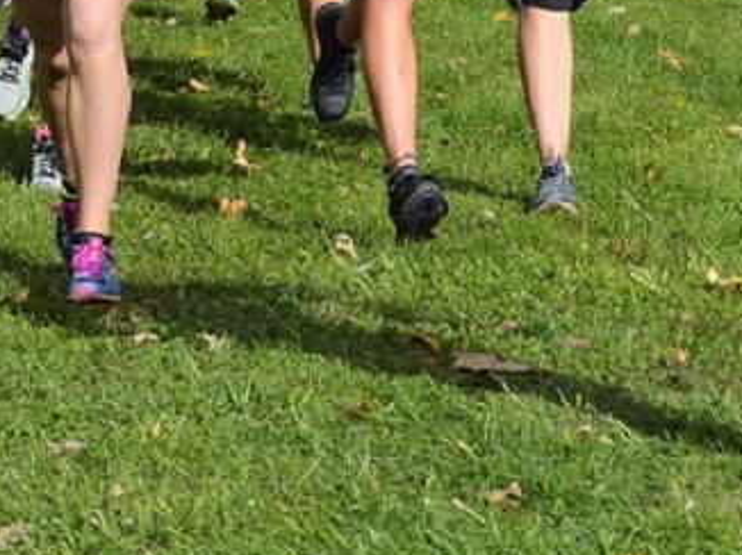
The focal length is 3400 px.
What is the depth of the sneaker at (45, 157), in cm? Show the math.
Edge pixels: (45, 123), (45, 192)
Physical size across the line of sight ≈ 15.1 cm
Apparent size = 192 − 123 = 69 px
Depth = focal length × physical size / apparent size = 3400 × 15.1 / 69 = 744.1 cm
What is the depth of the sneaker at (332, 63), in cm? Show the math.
Edge pixels: (338, 2), (328, 124)
Physical size across the line of sight ≈ 25.3 cm
Apparent size = √((338 − 328)² + (124 − 2)²) = 122 px
Depth = focal length × physical size / apparent size = 3400 × 25.3 / 122 = 705.1 cm
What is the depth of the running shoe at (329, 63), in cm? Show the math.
Edge pixels: (338, 2), (328, 124)
Physical size across the line of sight ≈ 25.3 cm
Apparent size = √((338 − 328)² + (124 − 2)²) = 122 px
Depth = focal length × physical size / apparent size = 3400 × 25.3 / 122 = 705.1 cm
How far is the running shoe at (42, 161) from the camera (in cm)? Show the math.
Edge pixels: (45, 123), (45, 192)
Physical size across the line of sight ≈ 15.1 cm
Apparent size = 192 − 123 = 69 px
Depth = focal length × physical size / apparent size = 3400 × 15.1 / 69 = 744.1 cm
